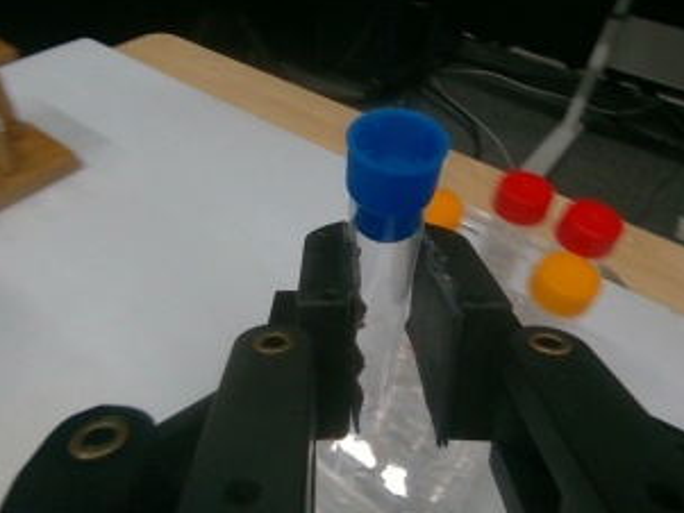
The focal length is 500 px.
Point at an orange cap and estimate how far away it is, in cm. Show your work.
Location: (566, 280)
Endpoints: (551, 313), (578, 258)
Apparent span = √((578 − 551)² + (313 − 258)²) = 61 px
Physical span ≈ 2.1 cm
Depth = focal length × physical span / apparent span = 500 × 2.1 / 61 = 17.2 cm
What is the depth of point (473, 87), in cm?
183.0
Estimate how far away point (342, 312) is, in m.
0.076
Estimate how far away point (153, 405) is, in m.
0.246
